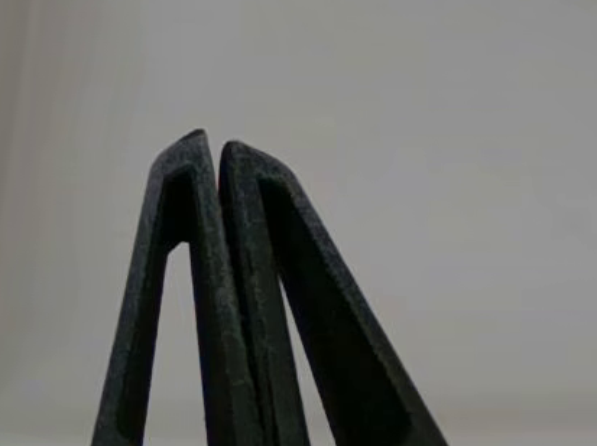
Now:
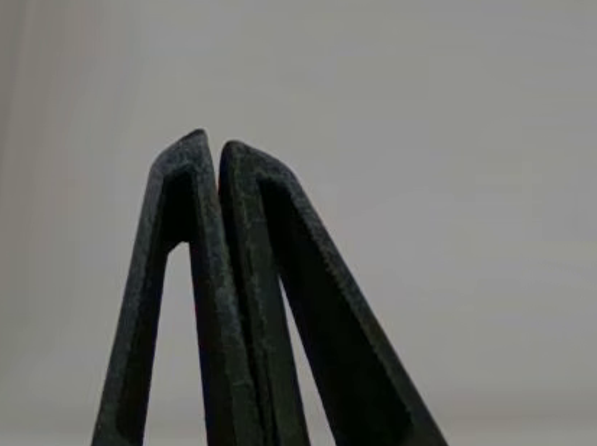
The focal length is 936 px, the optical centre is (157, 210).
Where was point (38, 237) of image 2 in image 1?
[40, 239]
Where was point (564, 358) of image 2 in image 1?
[566, 361]
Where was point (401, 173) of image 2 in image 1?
[402, 176]
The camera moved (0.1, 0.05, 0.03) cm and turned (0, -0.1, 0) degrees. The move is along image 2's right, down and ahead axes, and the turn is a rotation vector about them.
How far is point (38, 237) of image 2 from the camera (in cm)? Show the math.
Same point in image 1: (40, 239)
Lens distortion: small
Without the rotation = (40, 239) rotated by (0, 0.1, 0) degrees = (42, 239)
Parallax in x = 42 - 38 = 4 px, too small to triangulate
Depth: about 23.8 cm
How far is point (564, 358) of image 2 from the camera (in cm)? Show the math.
Same point in image 1: (566, 361)
Lens distortion: small
Without the rotation = (566, 361) rotated by (0, 0.1, 0) degrees = (568, 361)
Parallax in x = 568 - 564 = 4 px, too small to triangulate
Depth: about 21.2 cm
